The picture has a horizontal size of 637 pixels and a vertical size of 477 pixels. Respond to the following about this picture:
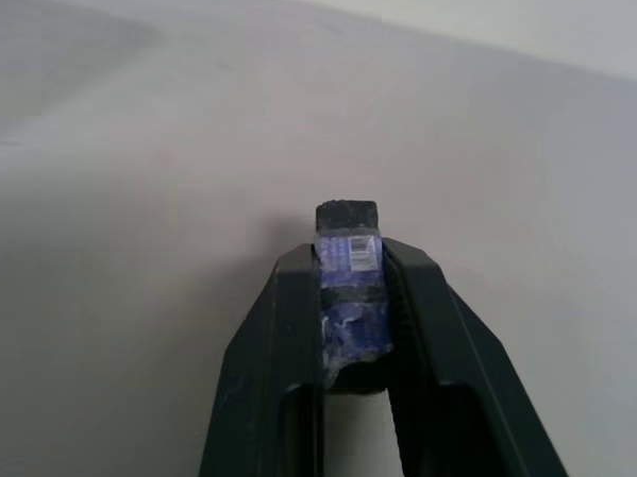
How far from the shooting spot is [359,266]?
8.5 cm

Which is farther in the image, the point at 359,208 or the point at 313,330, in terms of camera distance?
the point at 359,208

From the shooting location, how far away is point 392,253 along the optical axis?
0.276 ft

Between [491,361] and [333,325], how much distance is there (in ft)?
0.09

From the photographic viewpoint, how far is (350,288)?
0.08 meters

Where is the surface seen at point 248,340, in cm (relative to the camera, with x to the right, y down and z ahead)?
(-1.1, 1.6, 6.4)

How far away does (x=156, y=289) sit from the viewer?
0.10 m

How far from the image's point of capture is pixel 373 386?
0.248 ft

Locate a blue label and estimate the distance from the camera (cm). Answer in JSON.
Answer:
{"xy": [351, 288], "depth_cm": 8.2}

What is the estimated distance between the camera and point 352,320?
7.7 cm

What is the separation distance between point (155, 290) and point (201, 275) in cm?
1.2

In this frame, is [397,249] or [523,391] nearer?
[523,391]

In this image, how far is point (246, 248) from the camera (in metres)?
0.12

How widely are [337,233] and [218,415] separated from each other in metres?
0.05

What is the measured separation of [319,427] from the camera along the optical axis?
0.06m

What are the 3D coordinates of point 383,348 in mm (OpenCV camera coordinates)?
(11, 19, 74)

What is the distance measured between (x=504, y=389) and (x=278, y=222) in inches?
3.19
